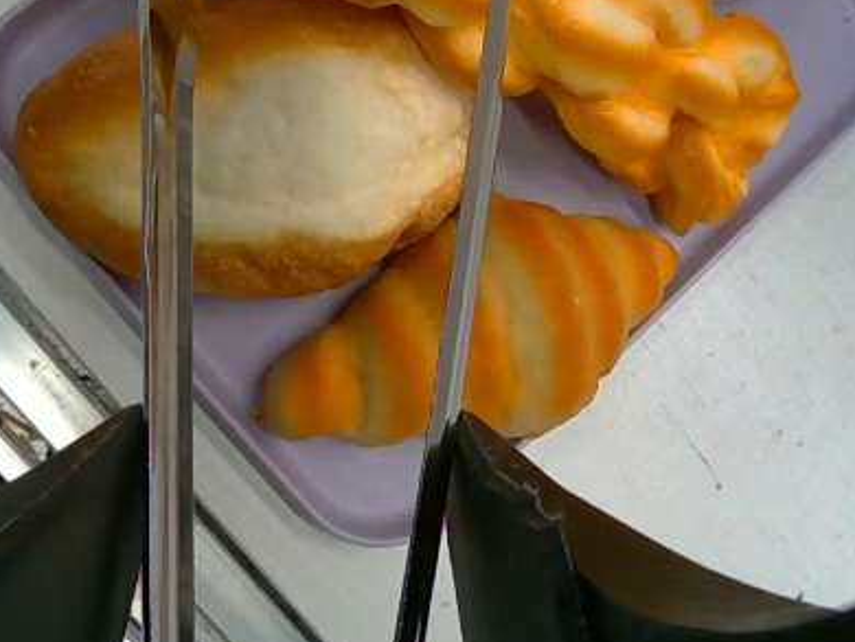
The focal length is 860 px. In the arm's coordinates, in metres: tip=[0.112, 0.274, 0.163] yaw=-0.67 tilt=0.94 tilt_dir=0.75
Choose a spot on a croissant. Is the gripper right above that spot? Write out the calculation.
Croissant: pixel (568, 281)
Spot straight below the gripper: (226, 398)
Gap right in the image ≈ 0.102 m
Gap up in the image ≈ 0.039 m
Image right, in the arm's axes = (cos(yaw), sin(yaw)) = (cos(-0.67), sin(-0.67)) = (0.784, -0.621)
Image up, in the arm's axes = (-sin(yaw), cos(yaw)) = (0.621, 0.784)
Move = gap right × image right + gap up × image up = 0.102 × (0.784, -0.621) + 0.039 × (0.621, 0.784) = (0.104, -0.033) m
Target = tip + move = (0.112, 0.274) + (0.104, -0.033) = (0.216, 0.241) m
Length of the move = √(0.104² + (-0.033)²) = 0.109 m
Lined up (within 0.02 m)? 0.109 ≥ 0.02, so no
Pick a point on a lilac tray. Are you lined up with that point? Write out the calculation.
Lilac tray: pixel (838, 23)
Spot straight below the gripper: (226, 398)
Gap right in the image ≈ 0.246 m
Gap up in the image ≈ 0.153 m
Image right, in the arm's axes = (cos(yaw), sin(yaw)) = (cos(-0.67), sin(-0.67)) = (0.784, -0.621)
Image up, in the arm's axes = (-sin(yaw), cos(yaw)) = (0.621, 0.784)
Move = gap right × image right + gap up × image up = 0.246 × (0.784, -0.621) + 0.153 × (0.621, 0.784) = (0.288, -0.033) m
Target = tip + move = (0.112, 0.274) + (0.288, -0.033) = (0.400, 0.241) m
Length of the move = √(0.288² + (-0.033)²) = 0.290 m
Lined up (within 0.02 m)? 0.290 ≥ 0.02, so no
